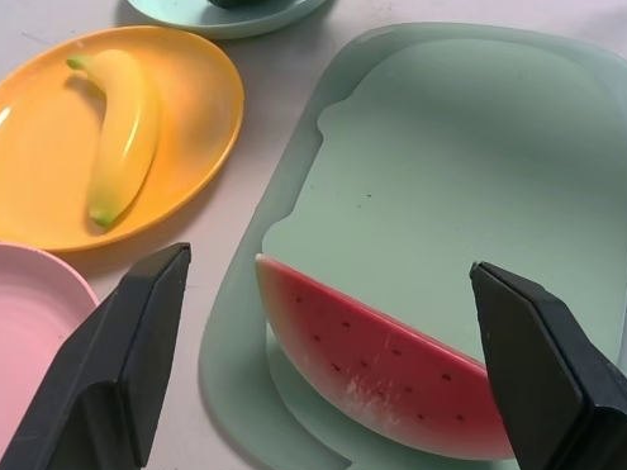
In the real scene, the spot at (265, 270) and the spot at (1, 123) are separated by twenty-nine centimetres, point to point.
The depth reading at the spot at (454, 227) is twenty-eight centimetres.
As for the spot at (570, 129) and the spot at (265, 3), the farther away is the spot at (265, 3).
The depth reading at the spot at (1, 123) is thirty-six centimetres.
